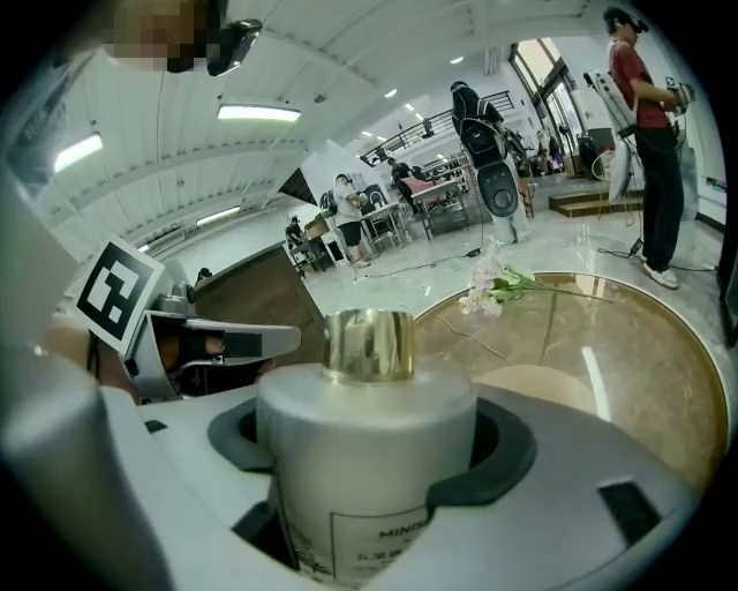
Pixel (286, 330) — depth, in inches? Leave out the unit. 6
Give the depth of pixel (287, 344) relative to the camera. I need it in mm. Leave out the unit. 143
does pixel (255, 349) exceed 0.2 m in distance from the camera no
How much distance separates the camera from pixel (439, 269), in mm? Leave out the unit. 1591
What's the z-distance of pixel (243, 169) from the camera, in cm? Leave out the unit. 259
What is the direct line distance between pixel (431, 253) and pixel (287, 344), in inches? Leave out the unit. 86
